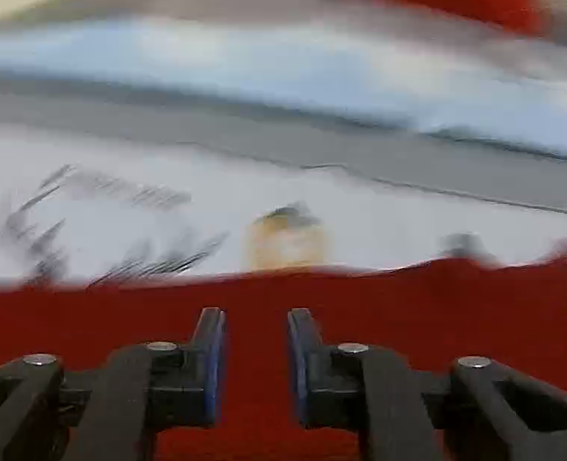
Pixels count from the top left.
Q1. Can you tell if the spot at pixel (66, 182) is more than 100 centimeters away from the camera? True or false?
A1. False

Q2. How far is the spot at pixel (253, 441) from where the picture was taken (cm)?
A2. 32.7

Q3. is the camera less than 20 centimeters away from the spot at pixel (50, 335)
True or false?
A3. False

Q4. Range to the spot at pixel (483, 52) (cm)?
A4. 74.4

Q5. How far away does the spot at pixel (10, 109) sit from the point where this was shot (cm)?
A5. 53.7

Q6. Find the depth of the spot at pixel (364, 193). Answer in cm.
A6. 54.0

